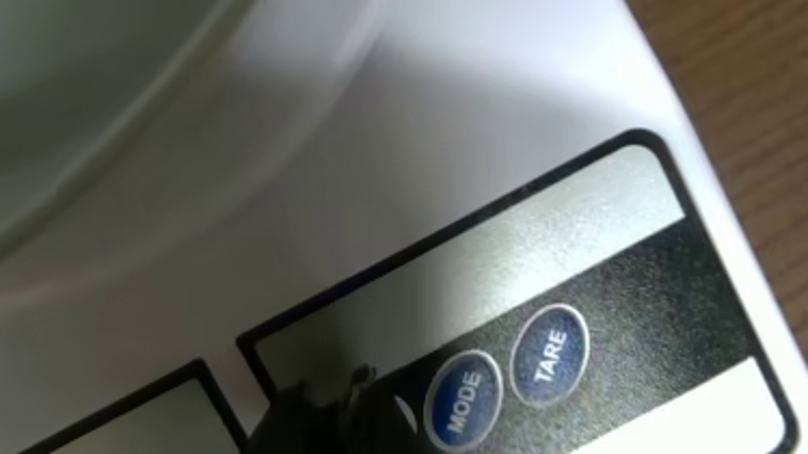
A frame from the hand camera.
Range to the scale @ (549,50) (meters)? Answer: It's roughly 0.102 m from the lens.
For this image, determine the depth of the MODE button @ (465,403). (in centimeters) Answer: I'd estimate 10.4 cm.
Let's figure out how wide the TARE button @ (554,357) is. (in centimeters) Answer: 1.1 cm
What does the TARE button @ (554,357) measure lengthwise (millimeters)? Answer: About 16 mm.
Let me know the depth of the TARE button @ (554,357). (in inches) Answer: Looks like 4.1 in.
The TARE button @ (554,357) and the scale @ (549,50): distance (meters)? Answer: Around 0.045 m, point to point.
